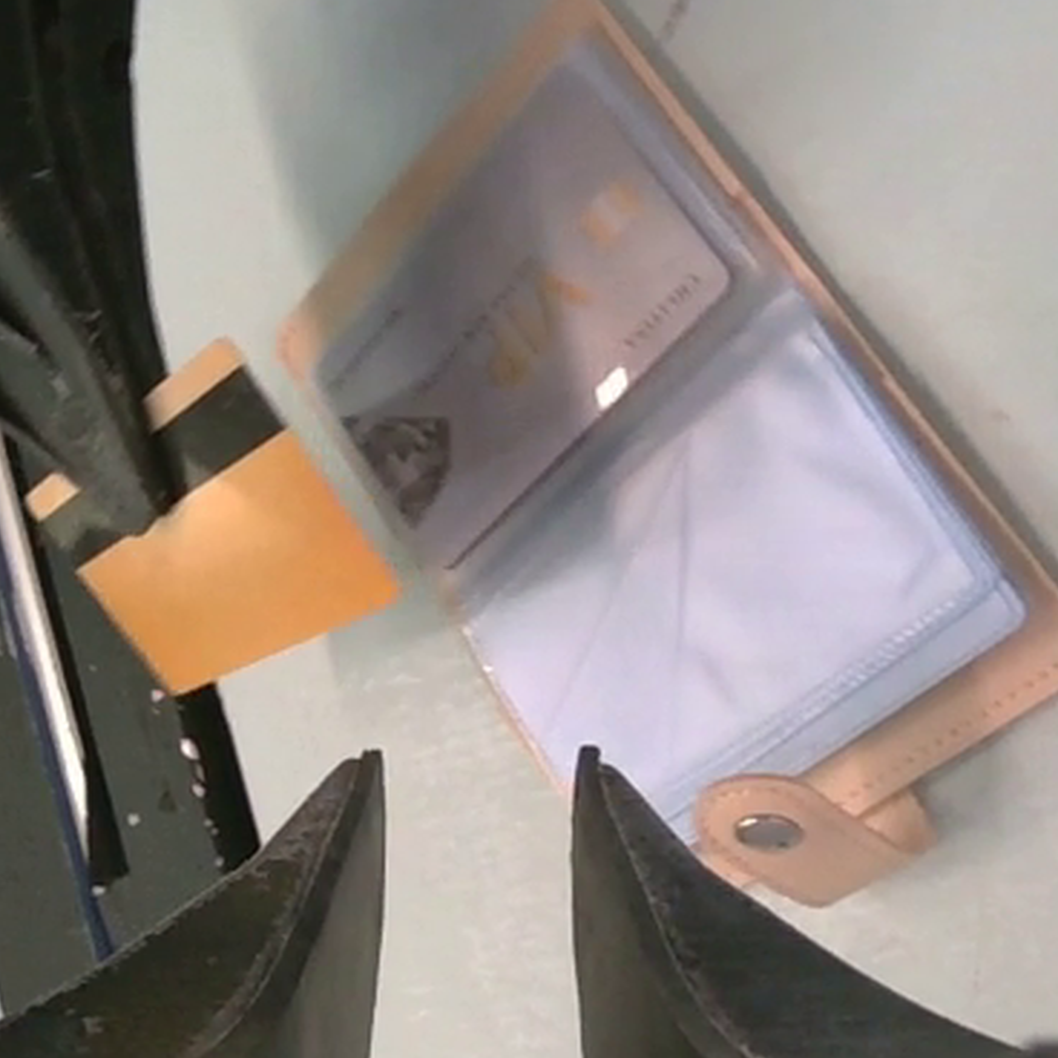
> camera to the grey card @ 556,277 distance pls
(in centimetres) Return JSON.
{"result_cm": 24}
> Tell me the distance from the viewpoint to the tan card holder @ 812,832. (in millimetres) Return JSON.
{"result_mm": 195}
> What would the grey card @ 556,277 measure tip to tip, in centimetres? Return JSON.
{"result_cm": 8}
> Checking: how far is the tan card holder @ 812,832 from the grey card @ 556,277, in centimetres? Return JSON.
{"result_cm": 12}
